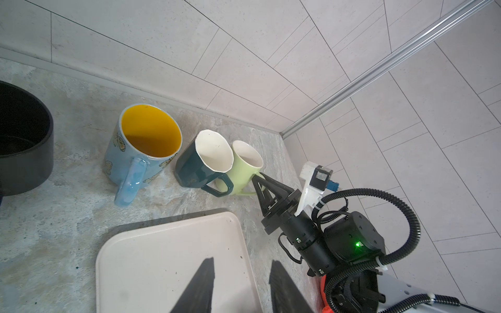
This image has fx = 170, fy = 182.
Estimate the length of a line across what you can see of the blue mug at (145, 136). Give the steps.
True size ≈ 12.9 cm
Edge pixels: (111, 180), (165, 112)
Size in pixels = sqrt((165 - 111)^2 + (180 - 112)^2) = 87 px
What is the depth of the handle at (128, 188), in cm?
21.5
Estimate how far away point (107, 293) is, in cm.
23.0
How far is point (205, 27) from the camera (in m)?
0.35
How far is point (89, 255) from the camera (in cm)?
23.6
